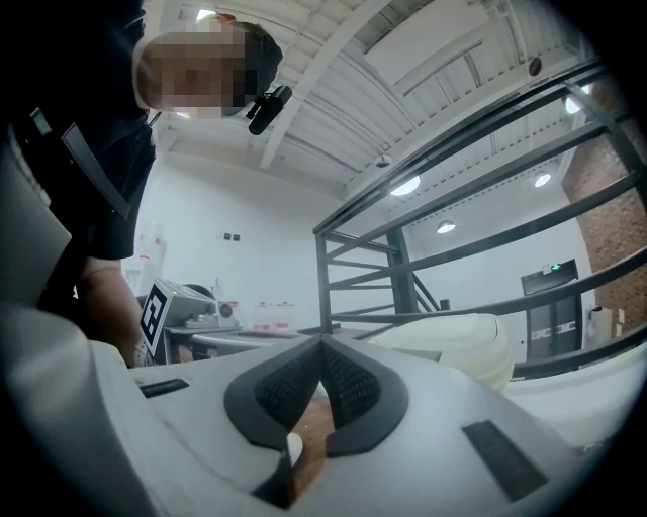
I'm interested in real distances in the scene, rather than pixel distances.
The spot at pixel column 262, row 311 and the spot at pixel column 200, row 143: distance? about 11.2 ft
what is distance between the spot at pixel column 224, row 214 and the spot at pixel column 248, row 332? about 8.8 ft
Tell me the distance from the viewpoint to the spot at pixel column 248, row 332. about 0.6 ft
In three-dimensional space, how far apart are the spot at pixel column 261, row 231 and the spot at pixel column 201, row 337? about 8.6 ft
